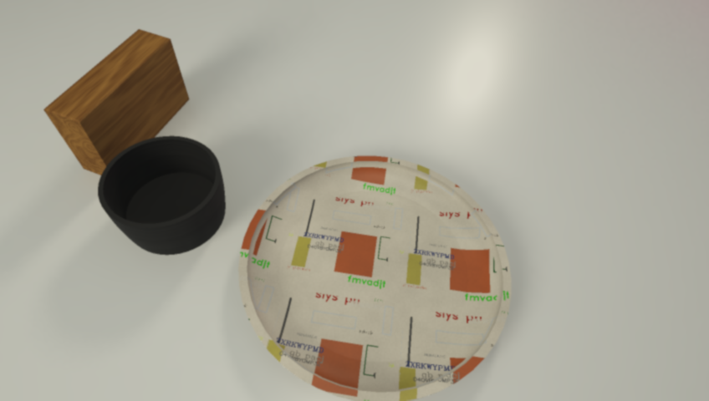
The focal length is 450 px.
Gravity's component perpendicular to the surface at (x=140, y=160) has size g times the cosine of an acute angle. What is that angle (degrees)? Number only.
87

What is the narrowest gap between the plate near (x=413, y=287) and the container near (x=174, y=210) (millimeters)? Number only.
19

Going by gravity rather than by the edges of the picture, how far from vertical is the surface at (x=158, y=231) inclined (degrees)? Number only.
1

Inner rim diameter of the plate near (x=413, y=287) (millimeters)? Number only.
147

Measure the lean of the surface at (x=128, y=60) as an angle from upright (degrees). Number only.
90

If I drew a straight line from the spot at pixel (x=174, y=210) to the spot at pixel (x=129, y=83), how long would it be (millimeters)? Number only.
83

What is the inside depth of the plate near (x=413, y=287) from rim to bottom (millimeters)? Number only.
11

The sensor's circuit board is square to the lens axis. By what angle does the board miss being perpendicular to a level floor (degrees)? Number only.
54

